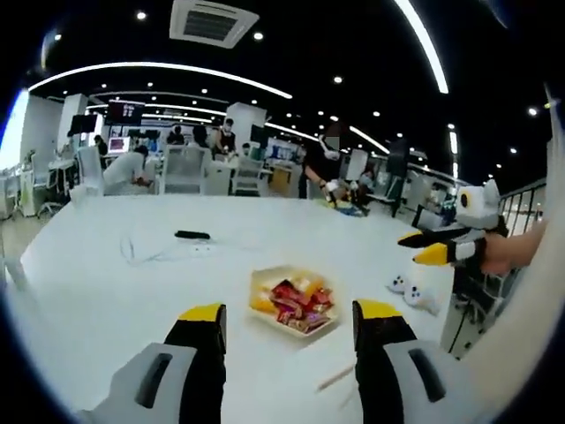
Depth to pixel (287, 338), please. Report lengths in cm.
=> Roughly 16.0 centimeters.
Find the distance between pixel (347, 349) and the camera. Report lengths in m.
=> Roughly 0.163 meters.
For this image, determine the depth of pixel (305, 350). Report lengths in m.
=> Roughly 0.153 meters.
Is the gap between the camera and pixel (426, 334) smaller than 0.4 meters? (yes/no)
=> Yes.
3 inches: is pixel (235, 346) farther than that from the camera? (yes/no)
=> Yes.
